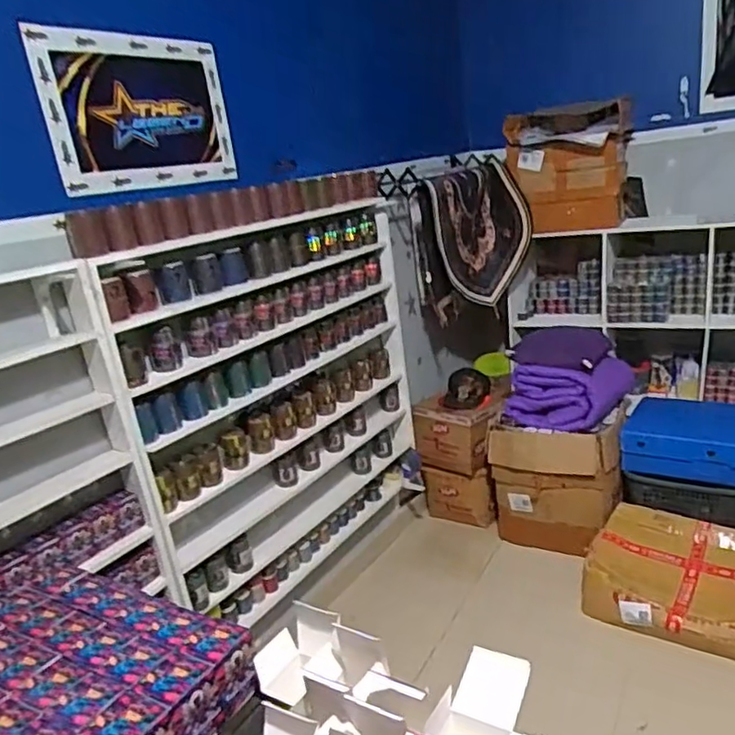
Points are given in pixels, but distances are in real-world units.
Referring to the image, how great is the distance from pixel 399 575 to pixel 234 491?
900 mm

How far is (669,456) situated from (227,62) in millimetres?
2110

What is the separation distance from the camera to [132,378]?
61.10 inches

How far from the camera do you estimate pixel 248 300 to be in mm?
1886

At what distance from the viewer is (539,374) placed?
2.366 meters

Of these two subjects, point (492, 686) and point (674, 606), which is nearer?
point (492, 686)

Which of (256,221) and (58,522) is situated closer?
(58,522)

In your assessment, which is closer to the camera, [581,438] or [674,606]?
[674,606]

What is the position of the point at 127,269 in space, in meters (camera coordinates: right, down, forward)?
(-0.593, -0.241, 1.543)

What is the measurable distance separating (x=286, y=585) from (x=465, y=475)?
92.9 cm

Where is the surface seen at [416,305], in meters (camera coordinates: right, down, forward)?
(0.225, -0.278, 2.779)

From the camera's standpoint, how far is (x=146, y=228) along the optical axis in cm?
160.3

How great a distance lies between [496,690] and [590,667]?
144.9 centimetres

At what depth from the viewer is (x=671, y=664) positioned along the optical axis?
180.8cm

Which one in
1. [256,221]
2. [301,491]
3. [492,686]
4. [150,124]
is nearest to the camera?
[492,686]

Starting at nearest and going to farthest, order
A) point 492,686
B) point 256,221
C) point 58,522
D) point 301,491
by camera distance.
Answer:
1. point 492,686
2. point 58,522
3. point 256,221
4. point 301,491

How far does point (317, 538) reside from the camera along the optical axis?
88.53 inches

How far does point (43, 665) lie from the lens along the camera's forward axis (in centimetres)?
82.5

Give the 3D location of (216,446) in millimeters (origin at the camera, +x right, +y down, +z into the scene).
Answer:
(-448, 235, 1833)

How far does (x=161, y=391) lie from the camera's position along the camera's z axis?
1.645 metres

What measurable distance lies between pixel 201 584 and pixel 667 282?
7.057 ft

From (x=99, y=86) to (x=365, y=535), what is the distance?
5.897ft

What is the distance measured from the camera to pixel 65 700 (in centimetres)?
76.6
